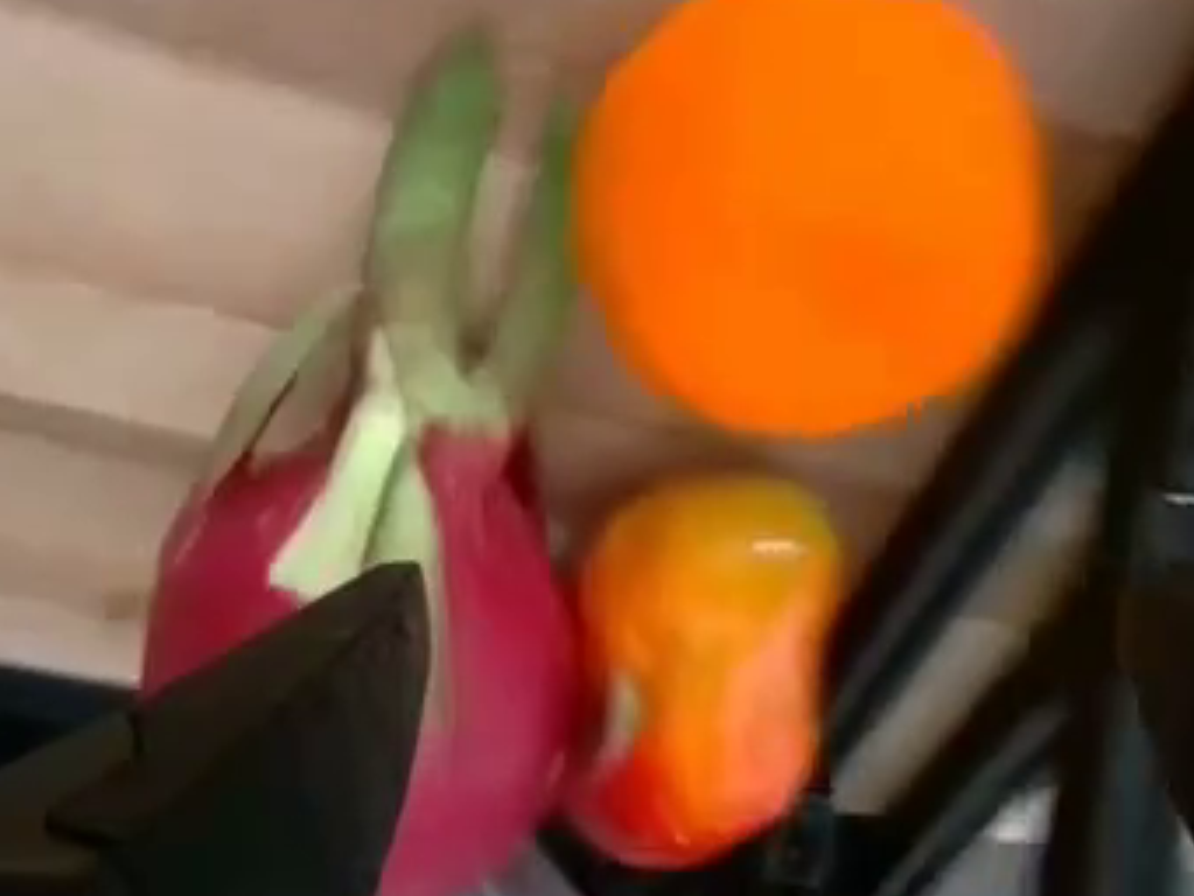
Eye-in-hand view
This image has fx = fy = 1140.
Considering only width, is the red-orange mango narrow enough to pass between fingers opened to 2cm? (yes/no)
no
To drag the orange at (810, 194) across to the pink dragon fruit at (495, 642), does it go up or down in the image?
down
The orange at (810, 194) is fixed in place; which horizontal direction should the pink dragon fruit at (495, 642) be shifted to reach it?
right
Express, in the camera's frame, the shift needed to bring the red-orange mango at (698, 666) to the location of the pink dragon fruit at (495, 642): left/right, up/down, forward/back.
left 3.9cm / up 1.1cm / back 2.7cm
